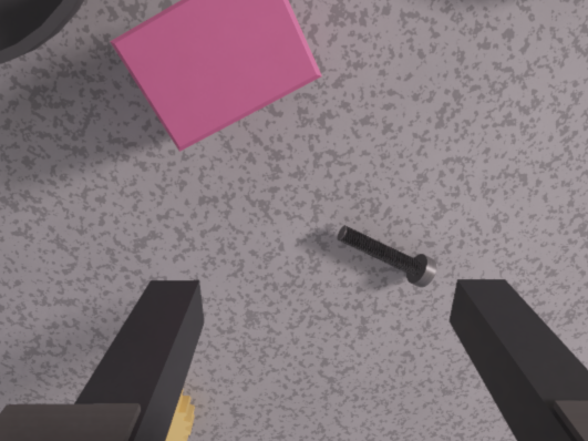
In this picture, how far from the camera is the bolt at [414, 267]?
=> 0.178 m.
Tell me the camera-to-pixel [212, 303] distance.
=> 0.193 m.
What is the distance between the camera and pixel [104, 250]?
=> 0.179 m.
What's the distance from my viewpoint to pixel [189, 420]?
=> 0.209 m.
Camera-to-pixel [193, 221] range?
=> 0.175 m.
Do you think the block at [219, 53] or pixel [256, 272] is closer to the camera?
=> The block at [219, 53].
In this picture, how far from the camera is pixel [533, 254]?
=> 0.191 m.
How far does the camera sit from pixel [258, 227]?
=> 0.178 m.
